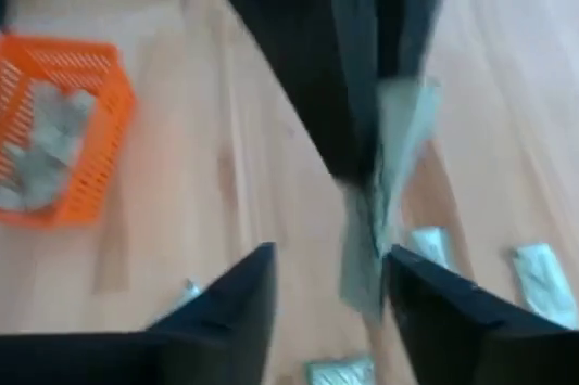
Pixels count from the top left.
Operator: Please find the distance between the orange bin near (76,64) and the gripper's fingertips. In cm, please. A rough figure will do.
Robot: 31 cm
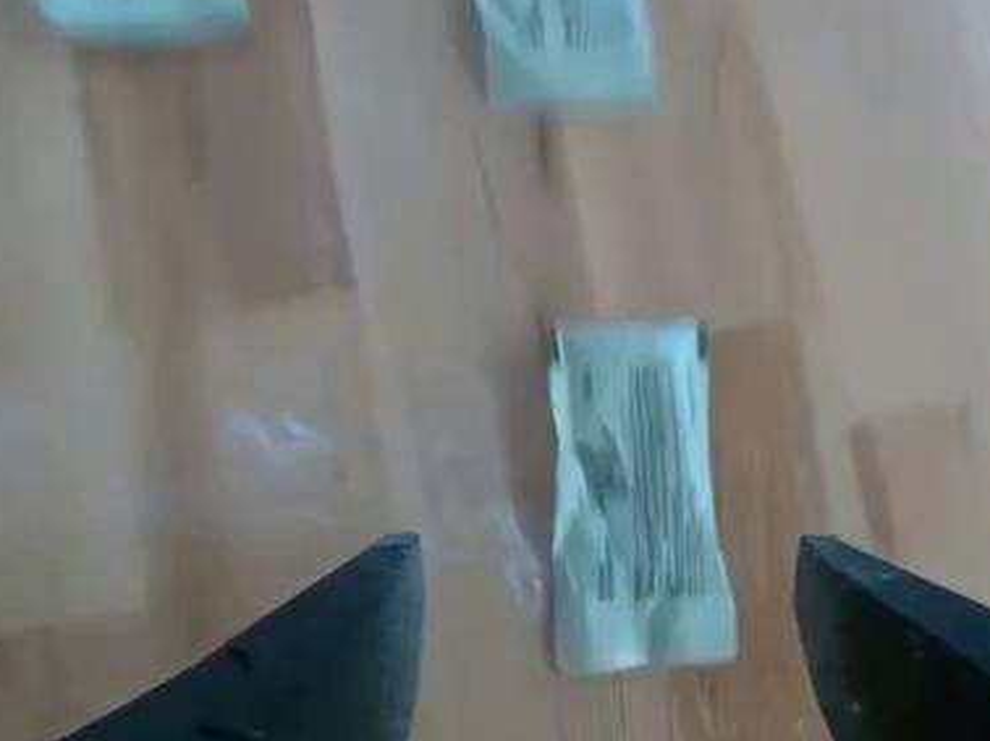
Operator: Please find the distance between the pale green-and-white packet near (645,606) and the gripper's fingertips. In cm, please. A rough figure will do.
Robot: 5 cm
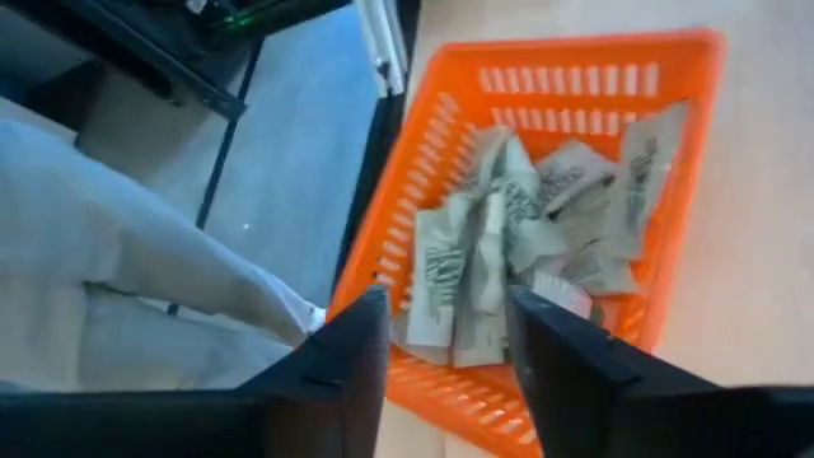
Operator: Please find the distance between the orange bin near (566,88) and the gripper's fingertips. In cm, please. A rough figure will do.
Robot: 12 cm
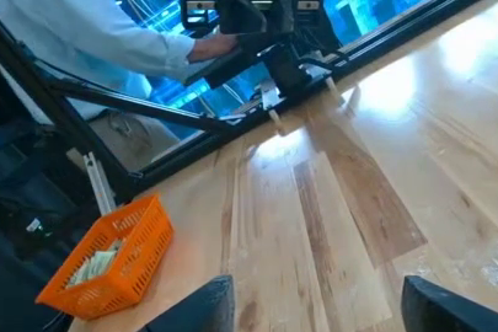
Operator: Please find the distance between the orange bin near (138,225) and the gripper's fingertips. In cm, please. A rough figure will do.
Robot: 40 cm
